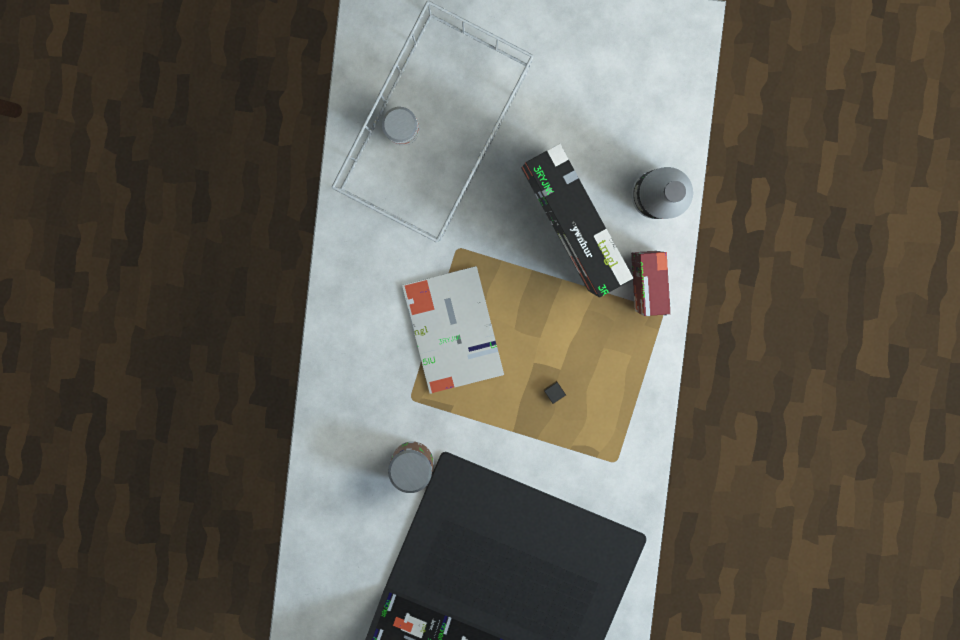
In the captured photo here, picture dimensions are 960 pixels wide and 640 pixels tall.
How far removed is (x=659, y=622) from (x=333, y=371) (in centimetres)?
104.6

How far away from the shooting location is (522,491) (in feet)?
9.900

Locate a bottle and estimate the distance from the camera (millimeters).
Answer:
[662,193], 2744 millimeters

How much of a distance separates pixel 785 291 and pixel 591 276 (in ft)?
3.477

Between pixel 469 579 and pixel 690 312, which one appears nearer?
pixel 469 579

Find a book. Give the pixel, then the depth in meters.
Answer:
(453, 329), 3.004 meters

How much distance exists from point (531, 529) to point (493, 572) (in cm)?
9.0

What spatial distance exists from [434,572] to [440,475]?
15.4 centimetres

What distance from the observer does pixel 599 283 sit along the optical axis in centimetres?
273.0

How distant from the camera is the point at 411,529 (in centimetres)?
302.0

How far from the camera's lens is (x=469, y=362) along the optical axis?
9.865 ft

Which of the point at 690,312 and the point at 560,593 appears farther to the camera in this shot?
the point at 690,312

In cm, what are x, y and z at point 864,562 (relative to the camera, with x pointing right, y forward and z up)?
(74.4, 372.4, -46.9)

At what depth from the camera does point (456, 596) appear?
3.025m

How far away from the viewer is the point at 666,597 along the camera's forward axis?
372.7cm

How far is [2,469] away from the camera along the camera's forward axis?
12.180ft

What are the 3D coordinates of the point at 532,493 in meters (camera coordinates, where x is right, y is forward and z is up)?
(0.082, 3.018, -0.272)

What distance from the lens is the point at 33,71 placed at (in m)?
3.675

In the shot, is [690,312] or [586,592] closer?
[586,592]
